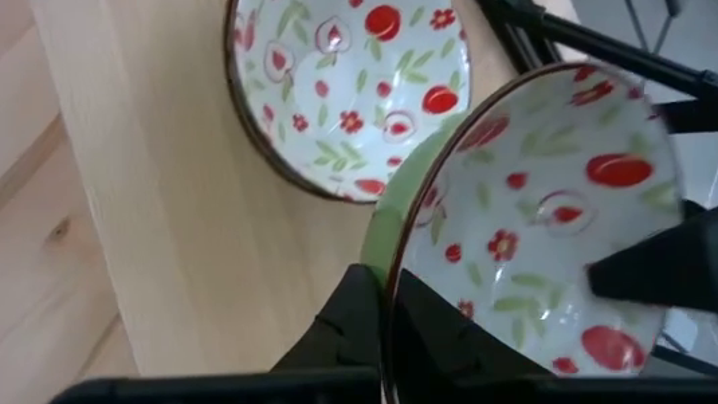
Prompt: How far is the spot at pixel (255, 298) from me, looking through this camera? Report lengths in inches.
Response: Roughly 9.4 inches.

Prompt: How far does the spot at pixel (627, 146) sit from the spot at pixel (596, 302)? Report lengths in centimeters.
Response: Roughly 5.6 centimeters.

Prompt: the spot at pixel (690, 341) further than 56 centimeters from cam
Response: Yes.

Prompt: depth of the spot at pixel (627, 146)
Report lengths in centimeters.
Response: Roughly 14.1 centimeters.

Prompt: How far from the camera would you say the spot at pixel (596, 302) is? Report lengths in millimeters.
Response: Roughly 156 millimeters.

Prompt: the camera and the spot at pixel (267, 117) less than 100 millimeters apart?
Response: No.

